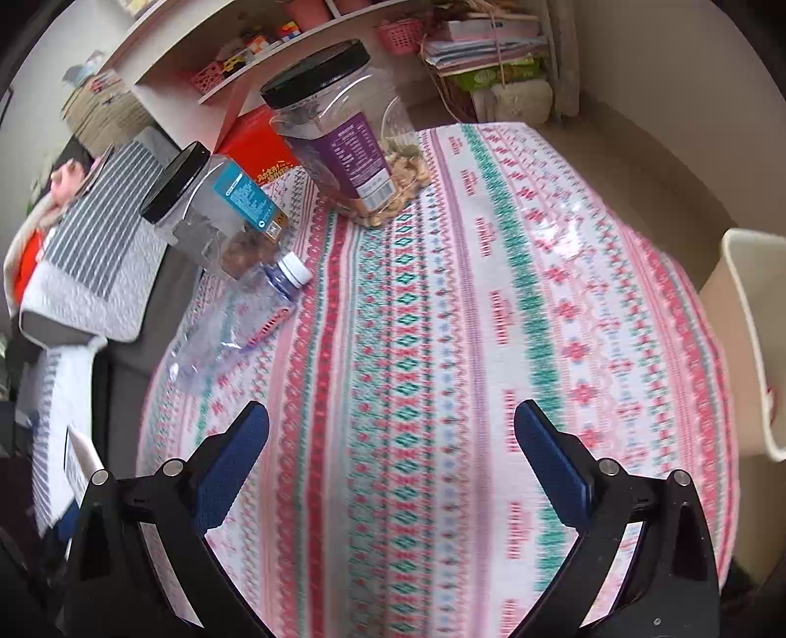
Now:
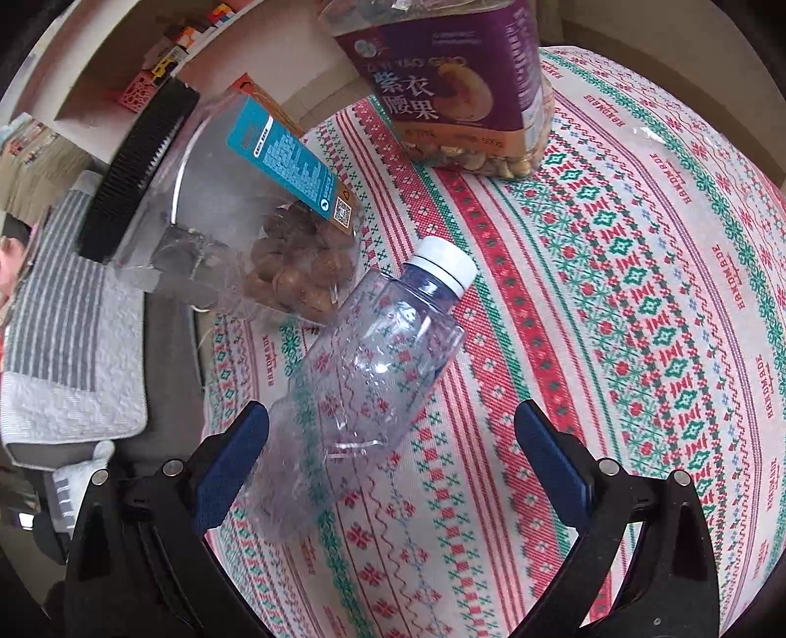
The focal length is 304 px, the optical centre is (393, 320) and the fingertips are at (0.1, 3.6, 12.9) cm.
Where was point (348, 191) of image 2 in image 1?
[284, 217]
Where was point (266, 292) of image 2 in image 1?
[227, 266]
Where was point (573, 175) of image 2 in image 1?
[404, 229]
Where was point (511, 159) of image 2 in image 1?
[362, 215]
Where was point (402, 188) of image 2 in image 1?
[314, 222]
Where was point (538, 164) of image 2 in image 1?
[391, 219]
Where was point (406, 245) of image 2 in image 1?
[299, 255]
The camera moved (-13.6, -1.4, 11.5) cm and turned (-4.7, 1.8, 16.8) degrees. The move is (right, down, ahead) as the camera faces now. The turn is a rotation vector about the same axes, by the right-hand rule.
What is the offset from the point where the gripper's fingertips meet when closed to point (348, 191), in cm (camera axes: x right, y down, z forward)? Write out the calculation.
Same point in image 1: (284, 217)
Lens distortion: too large to triangulate
Depth by eye ≈ 18.2 cm
Right of the camera ≈ -2.9 cm
Down from the camera ≈ -8.4 cm
Offset = (right, down, depth) − fingertips = (-2.9, -8.4, 18.2) − (0.1, 3.6, 12.9) = (-3.0, -12.0, 5.3) cm
Between the fingers? no
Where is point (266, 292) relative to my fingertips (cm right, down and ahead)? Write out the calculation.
Same point in image 1: (227, 266)
Lens distortion: too large to triangulate
Depth by eye ≈ 16.0 cm
Right of the camera ≈ -7.2 cm
Down from the camera ≈ -1.6 cm
Offset = (right, down, depth) − fingertips = (-7.2, -1.6, 16.0) − (0.1, 3.6, 12.9) = (-7.3, -5.2, 3.1) cm
Between the fingers? no
